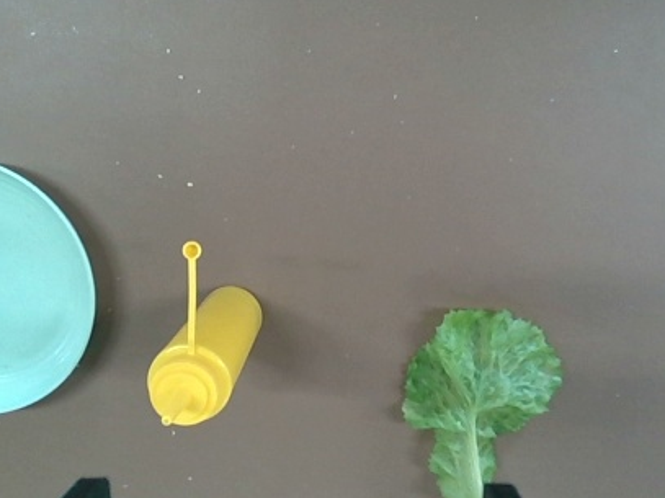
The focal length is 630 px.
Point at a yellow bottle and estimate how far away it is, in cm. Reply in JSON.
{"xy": [193, 374], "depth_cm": 34.2}
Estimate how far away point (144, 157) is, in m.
0.467
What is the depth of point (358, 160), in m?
0.467
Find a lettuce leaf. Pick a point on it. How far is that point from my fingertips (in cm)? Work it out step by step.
Where the fingertips would meet: at (302, 497), depth: about 16.4 cm
Lettuce leaf: at (482, 377), depth: about 48.1 cm
Forward = object depth - fingertip depth = 48.1 - 16.4 = 31.7 cm
Right of the fingertips: about 11.6 cm
Down from the fingertips: about 2.5 cm
Distance = sqrt(forward^2 + right^2 + down^2) = sqrt(31.7^2 + 11.6^2 + 2.5^2) = 33.8 cm
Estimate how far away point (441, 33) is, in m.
0.448
